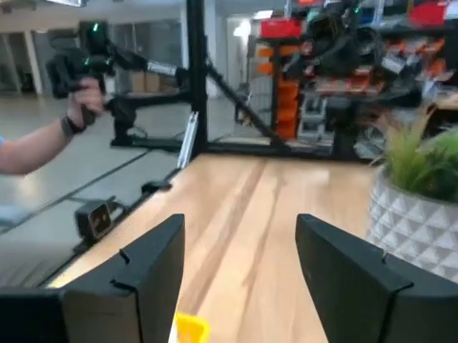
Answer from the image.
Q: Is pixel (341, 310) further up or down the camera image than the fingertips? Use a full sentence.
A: In the camera image, pixel (341, 310) appears further down.
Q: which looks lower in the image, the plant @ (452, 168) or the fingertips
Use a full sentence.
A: The fingertips are lower in the image.
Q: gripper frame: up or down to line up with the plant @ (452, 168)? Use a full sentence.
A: In the end effector's frame, the vertical direction toward the plant @ (452, 168) is down.
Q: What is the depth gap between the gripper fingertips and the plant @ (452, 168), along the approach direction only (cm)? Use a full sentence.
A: The approach depth from the fingertips to the plant @ (452, 168) is about 15.0 centimeters.
